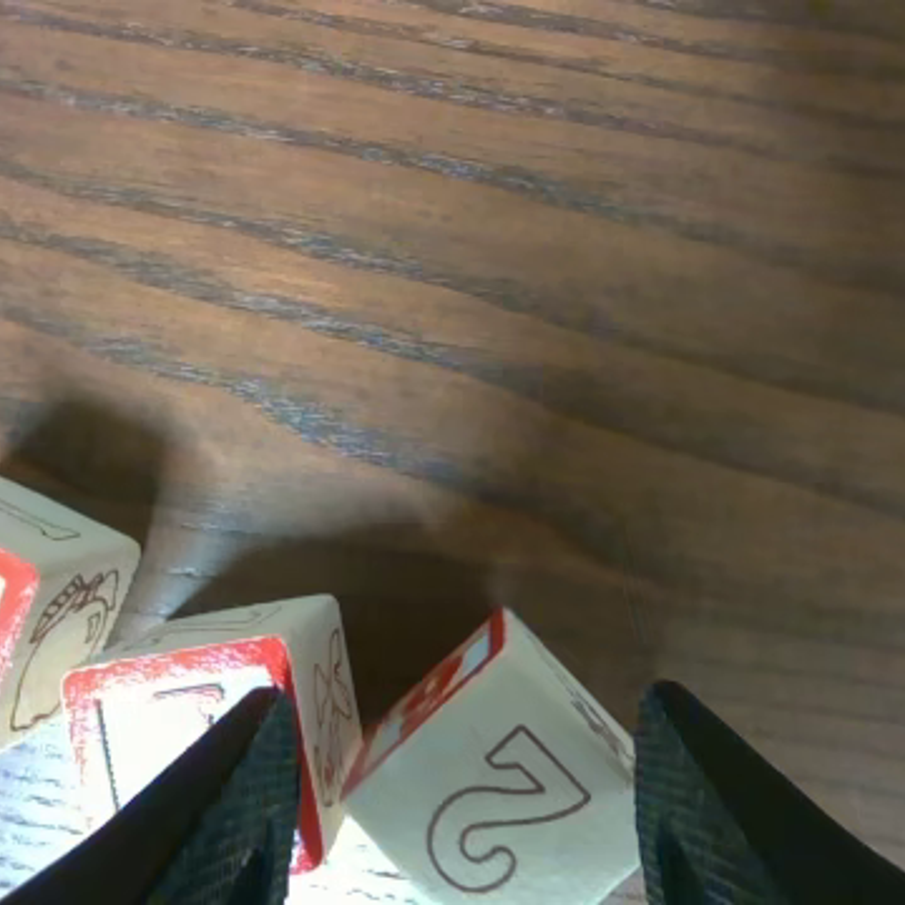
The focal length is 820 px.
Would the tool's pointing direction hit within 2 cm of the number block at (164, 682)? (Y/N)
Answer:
N.
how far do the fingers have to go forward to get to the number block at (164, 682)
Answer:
0.007 m.
